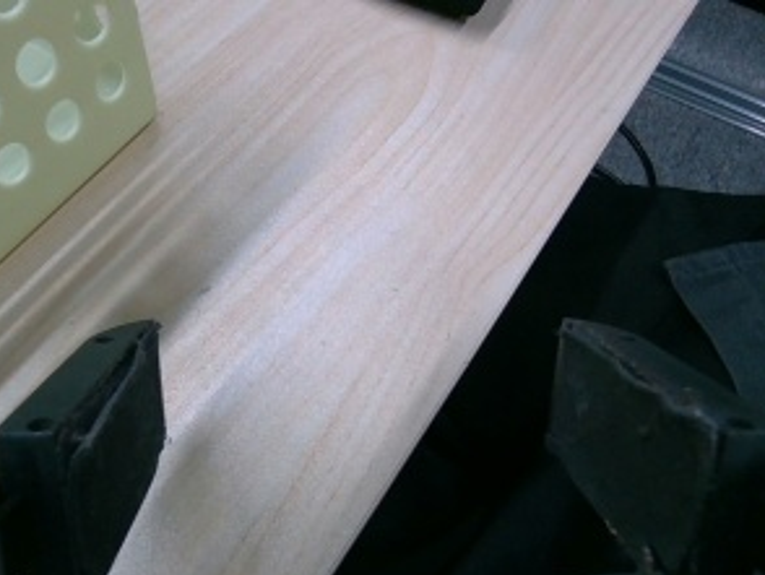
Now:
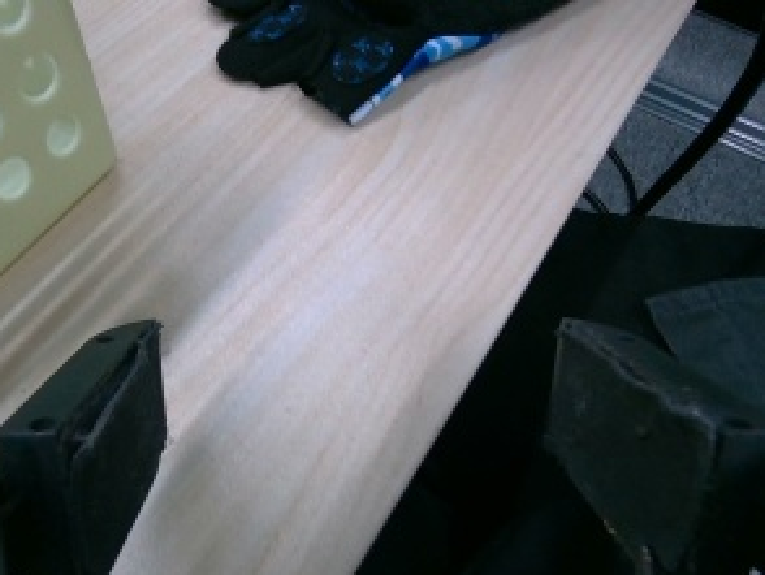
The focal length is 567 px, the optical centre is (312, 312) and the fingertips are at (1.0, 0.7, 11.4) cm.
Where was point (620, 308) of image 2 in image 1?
[639, 271]
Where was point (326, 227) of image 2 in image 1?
[358, 176]
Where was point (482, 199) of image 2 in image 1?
[509, 151]
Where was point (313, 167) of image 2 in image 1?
[345, 121]
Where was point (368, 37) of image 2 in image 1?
out of view
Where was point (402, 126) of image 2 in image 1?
[430, 83]
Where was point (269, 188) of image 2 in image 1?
[304, 139]
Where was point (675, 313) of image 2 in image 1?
[693, 274]
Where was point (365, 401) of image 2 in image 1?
[382, 359]
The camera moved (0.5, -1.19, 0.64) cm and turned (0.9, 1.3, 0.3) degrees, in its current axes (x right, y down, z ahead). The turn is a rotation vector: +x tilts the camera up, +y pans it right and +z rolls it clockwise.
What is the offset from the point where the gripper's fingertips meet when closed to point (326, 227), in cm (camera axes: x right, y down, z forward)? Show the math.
Same point in image 1: (358, 176)
Lens distortion: small
With the camera's turn undone = (358, 176) rotated by (-0.9, -1.3, -0.3) degrees = (344, 185)
Disparity in y = 185 - 227 = -42 px
Pixels from centre = 185 - 312 = -127 px
Depth = (focal length · move down - pixels from centre · move ahead) / disparity = (567 · (-1.19) - (-127) · 0.64) / (-42) = (-674.73 - (-81.28)) / (-42) = -593.45 / (-42) = 14.1 cm
Right of the camera = (x - centre x) · depth / focal length = (326 - 312) · 14.1 / 567 = 0.3 cm
Down from the camera = (y - centre y) · depth / focal length = (227 - 312) · 14.1 / 567 = -2.1 cm
Offset = (right, down, depth) - fingertips = (0.3, -2.1, 14.1) - (1.0, 0.7, 11.4) = (-0.7, -2.8, 2.7) cm
Between the fingers? no
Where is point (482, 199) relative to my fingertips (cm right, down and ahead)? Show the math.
Same point in image 1: (509, 151)
Lens distortion: small
With the camera's turn undone = (509, 151) rotated by (-0.9, -1.3, -0.3) degrees = (493, 161)
Disparity in y = 161 - 199 = -38 px
Pixels from centre = 161 - 312 = -151 px
Depth = (focal length · move down - pixels from centre · move ahead) / disparity = (567 · (-1.19) - (-151) · 0.64) / (-38) = (-674.73 - (-96.64)) / (-38) = -578.09 / (-38) = 15.2 cm
Right of the camera = (x - centre x) · depth / focal length = (482 - 312) · 15.2 / 567 = 4.6 cm
Down from the camera = (y - centre y) · depth / focal length = (199 - 312) · 15.2 / 567 = -3.0 cm
Offset = (right, down, depth) - fingertips = (4.6, -3.0, 15.2) - (1.0, 0.7, 11.4) = (3.6, -3.7, 3.8) cm
Between the fingers? no
